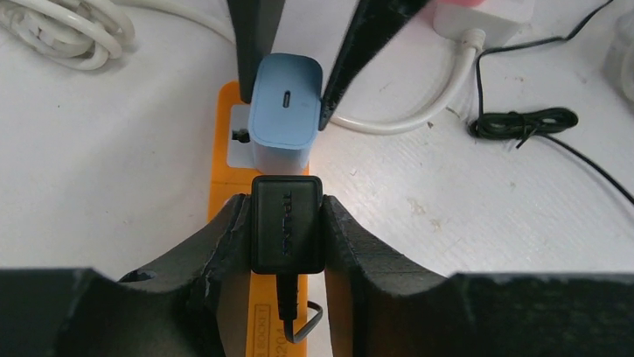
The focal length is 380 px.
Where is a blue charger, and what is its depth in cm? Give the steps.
Pixel: (287, 90)
Edge pixels: (250, 110), (318, 118)
Apparent size = √((318 - 250)² + (118 - 110)²) = 68 px
Real size ≈ 2.7 cm
Depth = focal length · real size / apparent size = 380 · 2.7 / 68 = 15.1 cm
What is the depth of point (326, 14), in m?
0.250
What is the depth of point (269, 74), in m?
0.157
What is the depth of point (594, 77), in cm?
24.8
